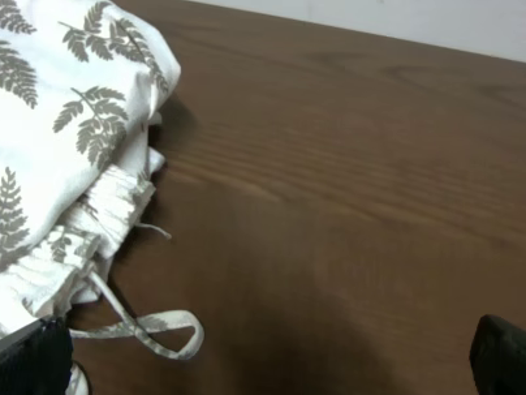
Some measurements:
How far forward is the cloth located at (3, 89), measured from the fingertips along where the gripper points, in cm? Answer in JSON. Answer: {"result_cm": 17.2}
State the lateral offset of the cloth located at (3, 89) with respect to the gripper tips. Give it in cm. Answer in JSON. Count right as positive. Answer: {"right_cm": -15.1}
